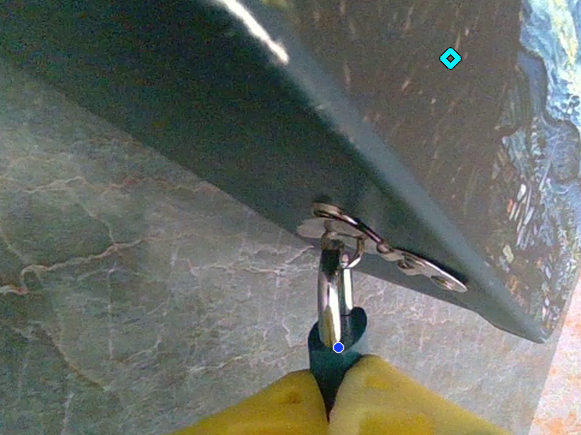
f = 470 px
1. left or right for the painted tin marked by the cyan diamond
right
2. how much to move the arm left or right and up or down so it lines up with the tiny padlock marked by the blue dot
2 millimetres right / 12 millimetres up
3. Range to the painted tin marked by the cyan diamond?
around 60 millimetres
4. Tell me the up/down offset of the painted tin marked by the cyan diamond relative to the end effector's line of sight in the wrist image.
64 millimetres up
